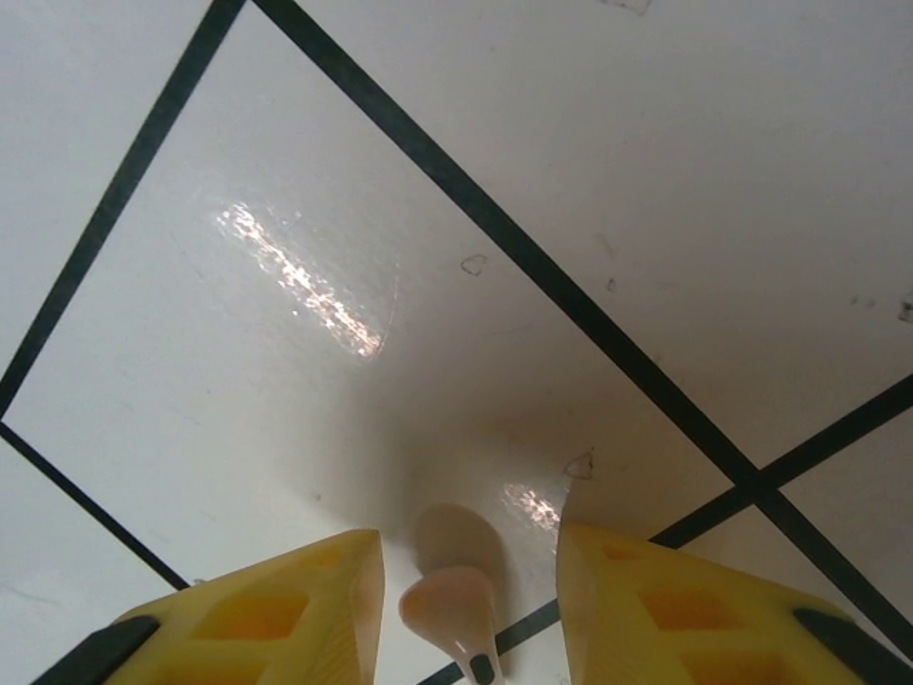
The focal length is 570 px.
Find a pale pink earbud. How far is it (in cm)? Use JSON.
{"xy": [448, 610], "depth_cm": 8.9}
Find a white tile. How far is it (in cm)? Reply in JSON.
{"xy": [72, 578], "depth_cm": 12.4}
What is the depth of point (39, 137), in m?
0.09
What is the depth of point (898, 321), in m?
0.07
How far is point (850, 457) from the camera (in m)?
0.08
